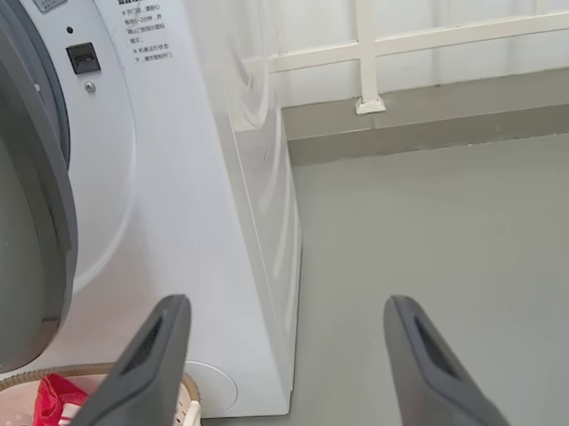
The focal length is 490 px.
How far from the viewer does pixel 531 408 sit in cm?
59.1

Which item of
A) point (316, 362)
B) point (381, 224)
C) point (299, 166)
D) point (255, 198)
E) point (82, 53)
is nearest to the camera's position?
point (82, 53)

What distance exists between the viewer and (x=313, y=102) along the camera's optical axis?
1498 mm

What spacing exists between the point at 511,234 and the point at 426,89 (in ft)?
2.24

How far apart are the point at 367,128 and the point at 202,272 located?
2.951 feet

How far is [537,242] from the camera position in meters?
0.89

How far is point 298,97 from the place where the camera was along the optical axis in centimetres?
148.2

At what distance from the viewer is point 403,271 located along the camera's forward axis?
0.88m

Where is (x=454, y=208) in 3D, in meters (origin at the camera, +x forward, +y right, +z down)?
(1.036, 0.353, -0.009)

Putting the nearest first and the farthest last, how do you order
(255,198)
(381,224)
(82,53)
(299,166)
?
(82,53)
(255,198)
(381,224)
(299,166)

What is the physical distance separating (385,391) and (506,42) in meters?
1.14

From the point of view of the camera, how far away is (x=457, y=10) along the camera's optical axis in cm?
131.6

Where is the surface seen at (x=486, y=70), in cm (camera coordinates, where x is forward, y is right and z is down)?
(143.9, 56.7, -40.0)

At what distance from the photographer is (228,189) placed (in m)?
0.45

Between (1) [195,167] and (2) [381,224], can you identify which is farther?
(2) [381,224]

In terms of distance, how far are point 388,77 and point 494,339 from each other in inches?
37.61

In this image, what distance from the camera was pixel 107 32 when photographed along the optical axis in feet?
1.32

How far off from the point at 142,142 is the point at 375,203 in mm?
757

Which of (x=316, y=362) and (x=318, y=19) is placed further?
(x=318, y=19)

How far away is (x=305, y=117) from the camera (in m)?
1.42

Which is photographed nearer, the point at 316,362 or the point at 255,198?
the point at 255,198

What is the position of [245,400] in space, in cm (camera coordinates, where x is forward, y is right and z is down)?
(59.7, -5.0, 23.8)

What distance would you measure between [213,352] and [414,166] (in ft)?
2.73
